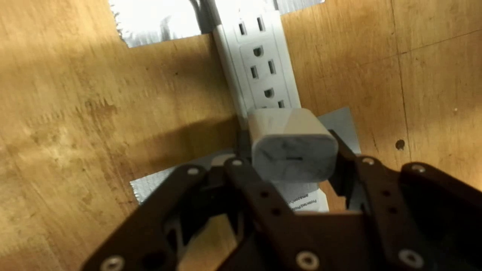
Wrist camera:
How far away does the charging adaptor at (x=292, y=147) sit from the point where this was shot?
14.0 cm

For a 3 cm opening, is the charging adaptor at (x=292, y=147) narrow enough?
No

